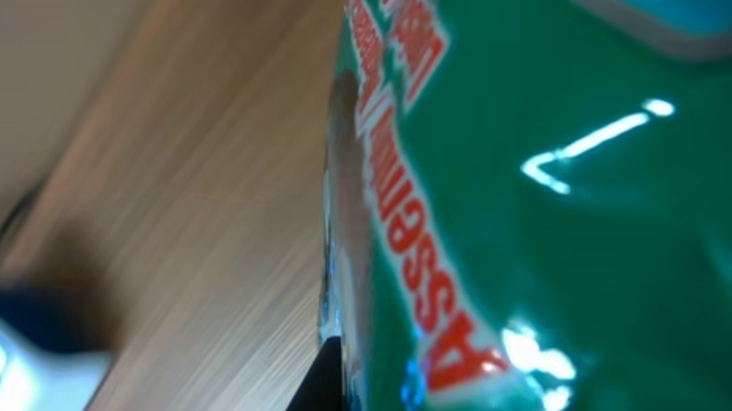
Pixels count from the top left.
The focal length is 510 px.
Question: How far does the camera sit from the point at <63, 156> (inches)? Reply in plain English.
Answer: I'd estimate 15.9 in.

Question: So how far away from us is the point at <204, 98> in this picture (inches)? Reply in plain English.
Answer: 13.6 in.

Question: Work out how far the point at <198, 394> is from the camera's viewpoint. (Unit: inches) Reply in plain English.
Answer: It's about 13.7 in away.

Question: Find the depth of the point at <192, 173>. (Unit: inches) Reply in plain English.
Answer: Roughly 13.7 in.

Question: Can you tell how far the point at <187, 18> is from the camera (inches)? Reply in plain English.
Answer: About 13.8 in.

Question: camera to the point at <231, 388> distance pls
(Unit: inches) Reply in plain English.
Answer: 13.2 in.

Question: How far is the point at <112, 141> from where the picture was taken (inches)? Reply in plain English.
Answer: Its depth is about 15.0 in.

